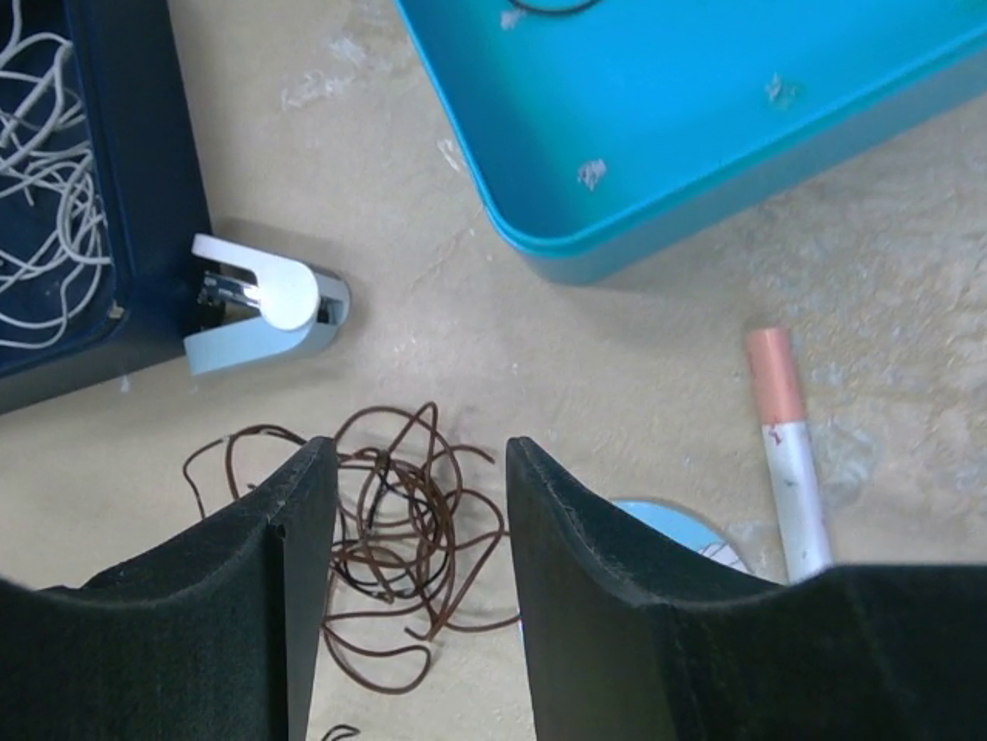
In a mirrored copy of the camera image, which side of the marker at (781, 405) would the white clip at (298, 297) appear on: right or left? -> Right
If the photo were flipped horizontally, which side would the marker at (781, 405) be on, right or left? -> Left
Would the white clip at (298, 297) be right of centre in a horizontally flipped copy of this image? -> Yes
